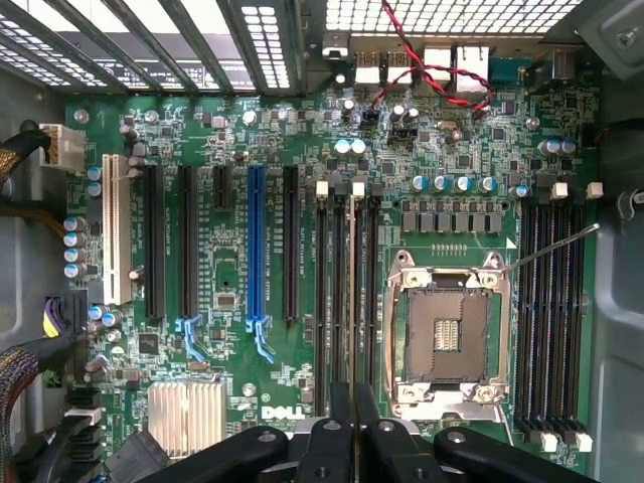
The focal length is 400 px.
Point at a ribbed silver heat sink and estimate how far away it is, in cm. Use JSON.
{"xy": [186, 413], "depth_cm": 23.9}
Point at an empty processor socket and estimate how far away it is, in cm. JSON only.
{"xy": [448, 337], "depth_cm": 24.4}
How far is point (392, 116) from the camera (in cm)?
23.2
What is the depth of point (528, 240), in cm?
23.9
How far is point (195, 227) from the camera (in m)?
0.24
